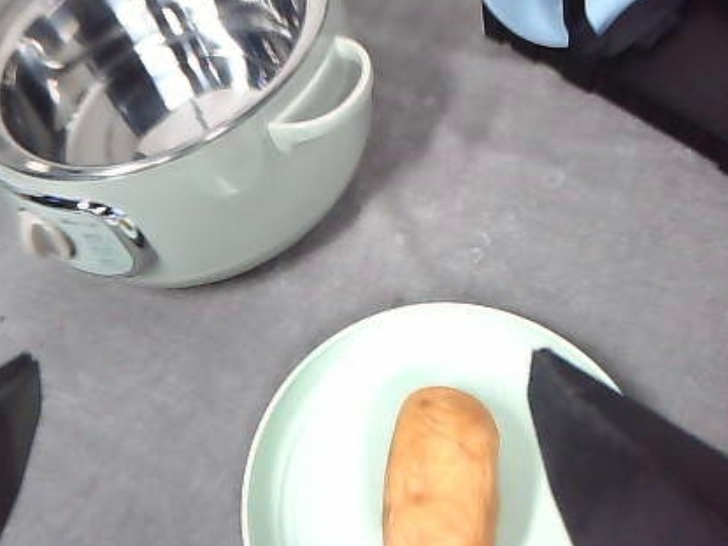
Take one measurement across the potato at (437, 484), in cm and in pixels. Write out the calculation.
Physical span ≈ 5.0 cm
Endpoints: (385, 484), (497, 486)
Span in pixels = √((497 - 385)² + (486 - 484)²) = 112 px
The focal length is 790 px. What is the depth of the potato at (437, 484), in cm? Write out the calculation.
Depth = focal length · physical span / span in pixels = 790 · 5.0 / 112 = 35.3 cm
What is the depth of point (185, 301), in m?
0.518
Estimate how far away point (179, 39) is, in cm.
57.3
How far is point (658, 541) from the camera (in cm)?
9.0
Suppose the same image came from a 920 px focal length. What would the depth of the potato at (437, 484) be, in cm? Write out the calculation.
Depth = focal length · physical span / span in pixels = 920 · 5.0 / 112 = 41.1 cm
